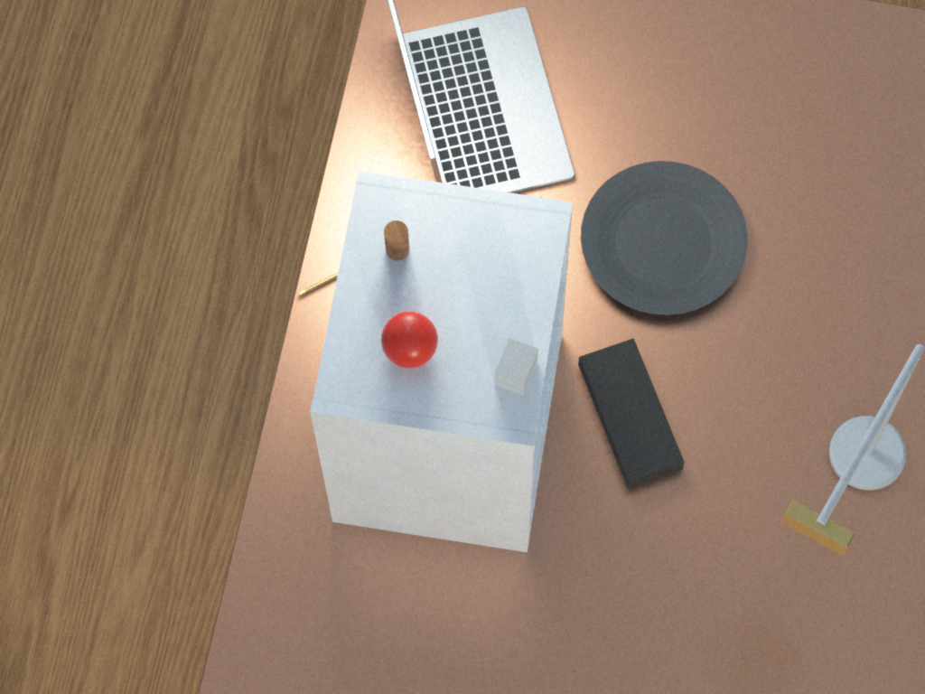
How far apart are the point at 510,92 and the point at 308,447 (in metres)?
0.640

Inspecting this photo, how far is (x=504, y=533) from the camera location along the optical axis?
3.461 metres

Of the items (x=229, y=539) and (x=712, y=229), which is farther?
(x=229, y=539)

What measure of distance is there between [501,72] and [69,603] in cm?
125.7

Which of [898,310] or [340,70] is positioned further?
[340,70]

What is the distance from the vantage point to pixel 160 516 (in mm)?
4360

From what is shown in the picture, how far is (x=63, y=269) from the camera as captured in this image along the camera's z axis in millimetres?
4527

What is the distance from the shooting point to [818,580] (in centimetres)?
351.4

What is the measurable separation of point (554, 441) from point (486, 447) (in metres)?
0.487

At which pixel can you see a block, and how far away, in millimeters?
(516, 366), 3069 millimeters

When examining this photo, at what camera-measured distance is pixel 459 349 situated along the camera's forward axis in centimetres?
312.4

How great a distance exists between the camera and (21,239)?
4.548 meters

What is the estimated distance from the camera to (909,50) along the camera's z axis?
3.808 metres

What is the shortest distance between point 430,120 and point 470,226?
1.997ft

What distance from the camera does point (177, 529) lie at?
14.275ft

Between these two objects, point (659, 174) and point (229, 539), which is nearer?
point (659, 174)

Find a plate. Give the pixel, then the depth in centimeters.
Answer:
[664, 238], 369.7 centimeters

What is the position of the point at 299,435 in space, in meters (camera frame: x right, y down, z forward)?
(-0.238, 0.128, 3.597)

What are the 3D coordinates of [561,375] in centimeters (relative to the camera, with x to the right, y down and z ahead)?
(14.5, 4.2, 362.6)
